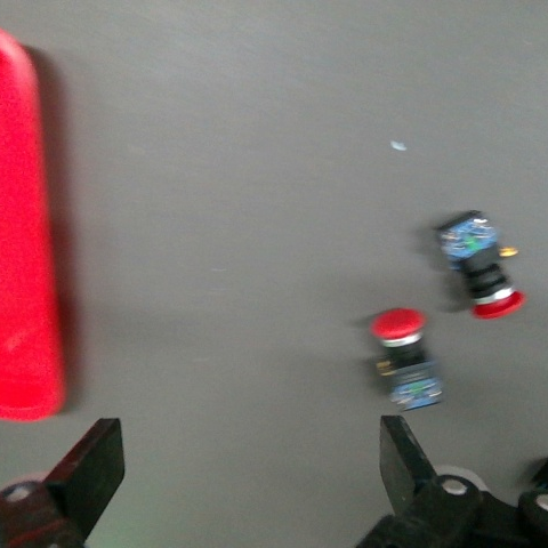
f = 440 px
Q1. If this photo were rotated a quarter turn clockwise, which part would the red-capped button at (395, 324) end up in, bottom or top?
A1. Bottom.

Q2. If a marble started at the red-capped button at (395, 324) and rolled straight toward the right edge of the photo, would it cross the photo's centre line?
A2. No.

